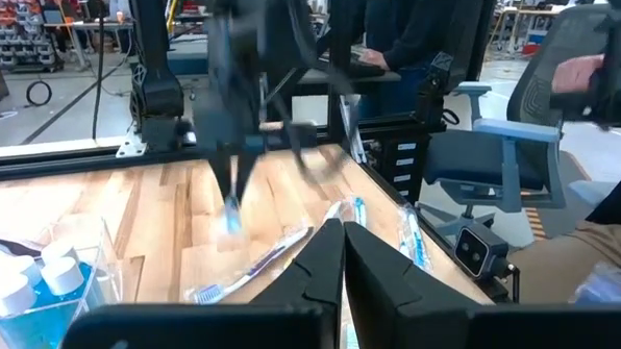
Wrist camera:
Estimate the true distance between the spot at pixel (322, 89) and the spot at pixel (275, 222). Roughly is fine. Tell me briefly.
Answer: Around 15 in, point to point.
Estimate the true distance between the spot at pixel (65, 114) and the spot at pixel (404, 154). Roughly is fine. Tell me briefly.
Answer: Around 141 in, point to point.
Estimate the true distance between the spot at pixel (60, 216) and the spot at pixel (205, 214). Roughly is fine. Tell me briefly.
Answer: Around 8 in, point to point.
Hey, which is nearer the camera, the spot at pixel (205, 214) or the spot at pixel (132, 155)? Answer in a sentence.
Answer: The spot at pixel (205, 214) is nearer.
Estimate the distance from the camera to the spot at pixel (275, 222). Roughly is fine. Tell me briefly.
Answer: Close to 20 in.
